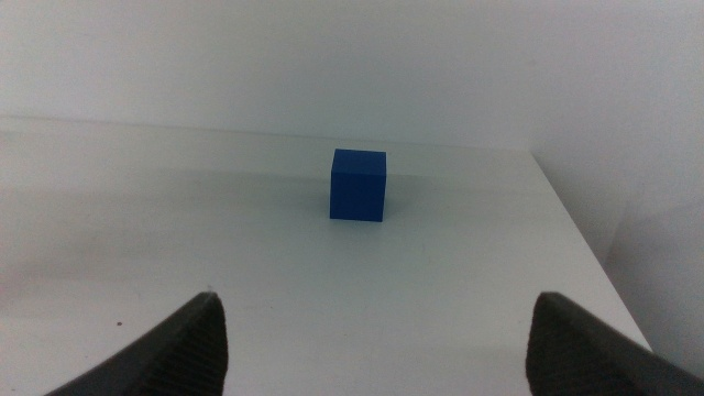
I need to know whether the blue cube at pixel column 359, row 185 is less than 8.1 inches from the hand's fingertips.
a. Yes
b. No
b. No
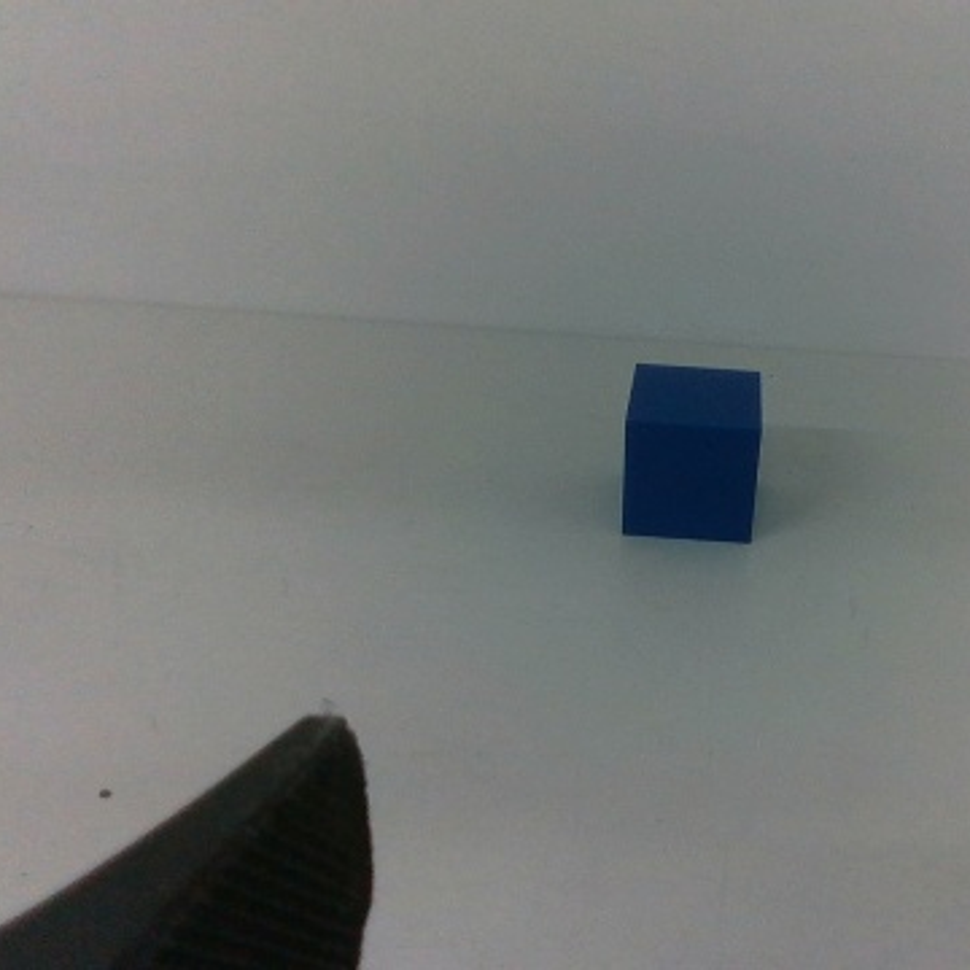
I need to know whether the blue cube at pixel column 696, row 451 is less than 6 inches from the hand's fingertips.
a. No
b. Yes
a. No
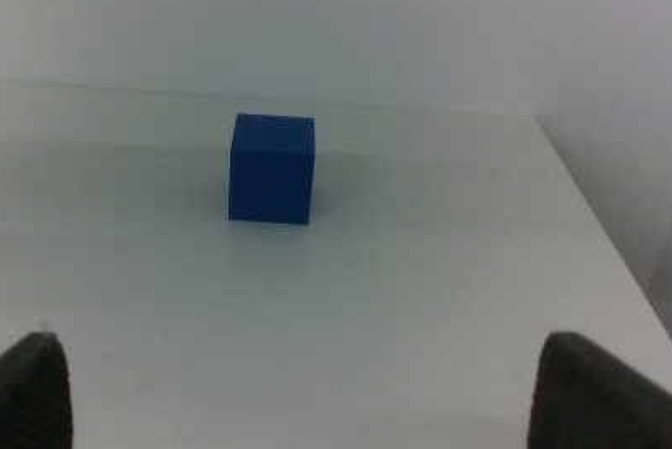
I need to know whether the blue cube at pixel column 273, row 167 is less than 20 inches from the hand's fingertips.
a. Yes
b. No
a. Yes
